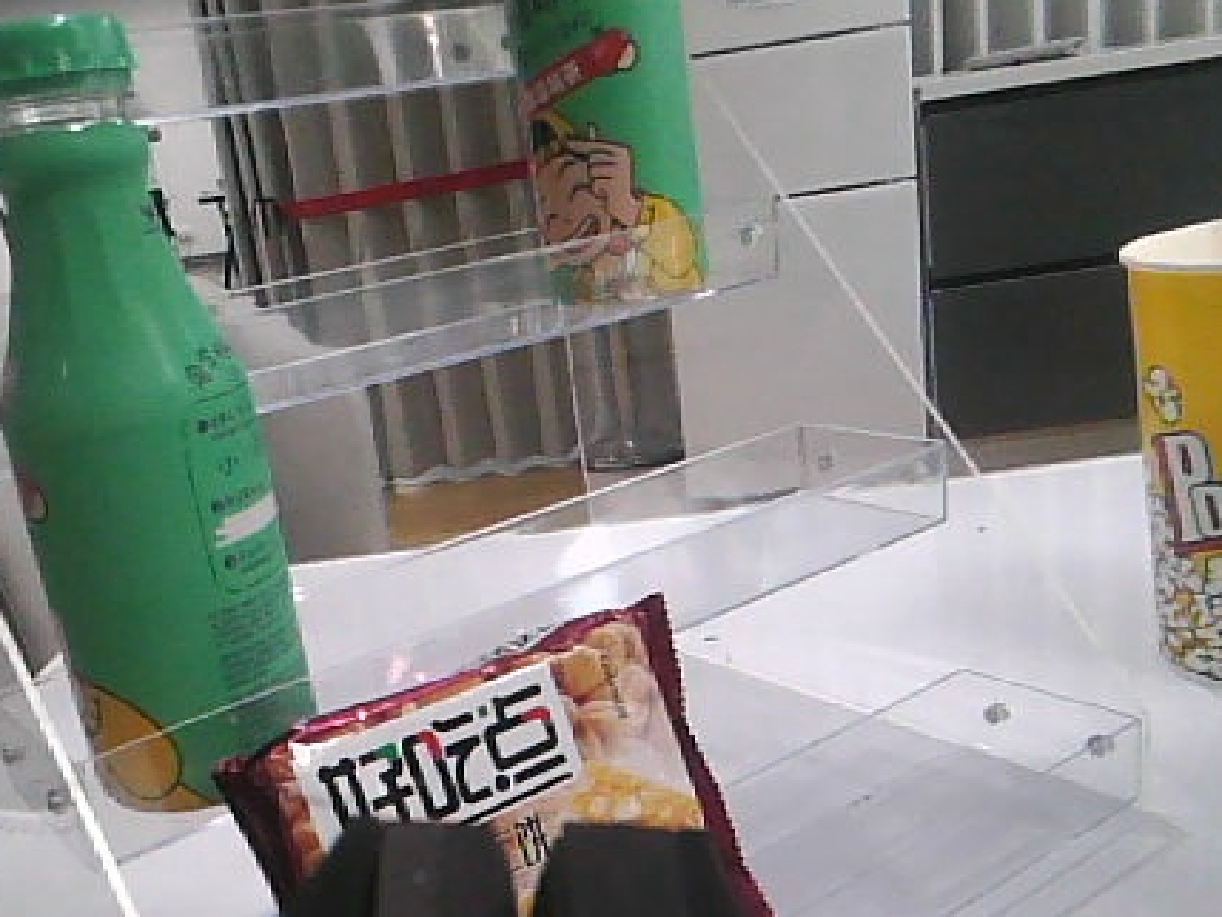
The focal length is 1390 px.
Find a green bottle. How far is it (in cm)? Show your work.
Pixel: (132, 425)
Edge pixels: (6, 439), (243, 378)
Size in the image = √((243 − 6)² + (439 − 378)²) = 245 px
Real size ≈ 6.3 cm
Depth = focal length × real size ÷ size in the image = 1390 × 6.3 ÷ 245 = 35.7 cm
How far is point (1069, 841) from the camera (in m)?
0.494
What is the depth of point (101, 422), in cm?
35.4
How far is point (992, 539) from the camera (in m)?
0.802
